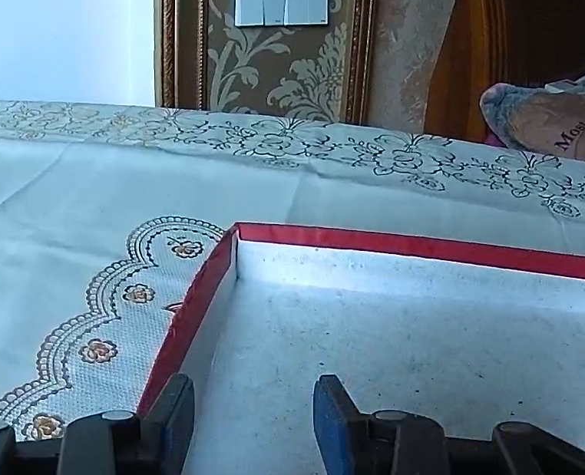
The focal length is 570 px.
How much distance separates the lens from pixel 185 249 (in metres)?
0.348

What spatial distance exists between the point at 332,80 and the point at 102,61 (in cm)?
41.0

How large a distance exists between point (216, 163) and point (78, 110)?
0.704 ft

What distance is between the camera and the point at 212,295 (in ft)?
0.885

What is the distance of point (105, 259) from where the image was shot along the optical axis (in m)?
0.328

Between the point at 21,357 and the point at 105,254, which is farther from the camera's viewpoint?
the point at 105,254

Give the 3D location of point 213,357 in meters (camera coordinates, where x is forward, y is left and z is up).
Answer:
(0.258, 0.036, -0.055)

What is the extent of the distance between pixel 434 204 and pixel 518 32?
0.915 metres

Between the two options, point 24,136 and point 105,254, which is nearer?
point 105,254

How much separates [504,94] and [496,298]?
2.970 feet

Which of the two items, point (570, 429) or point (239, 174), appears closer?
point (570, 429)

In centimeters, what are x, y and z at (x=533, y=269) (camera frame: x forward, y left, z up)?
(30.3, -13.6, -1.7)

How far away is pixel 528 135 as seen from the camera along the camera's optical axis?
1.013 m

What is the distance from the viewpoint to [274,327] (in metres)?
0.283

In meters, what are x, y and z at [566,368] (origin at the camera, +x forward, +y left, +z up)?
(0.266, -0.142, -0.066)

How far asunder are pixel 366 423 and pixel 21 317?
0.738 ft

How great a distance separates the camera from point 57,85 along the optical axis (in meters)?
0.780

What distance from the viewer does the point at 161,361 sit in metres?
0.210

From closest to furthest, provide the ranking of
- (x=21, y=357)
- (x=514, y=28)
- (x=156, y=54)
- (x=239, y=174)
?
(x=21, y=357), (x=239, y=174), (x=156, y=54), (x=514, y=28)

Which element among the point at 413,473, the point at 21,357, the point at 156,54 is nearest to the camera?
the point at 413,473

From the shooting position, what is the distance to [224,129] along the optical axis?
1.789 feet

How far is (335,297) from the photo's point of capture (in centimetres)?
30.7

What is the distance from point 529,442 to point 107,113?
22.20 inches
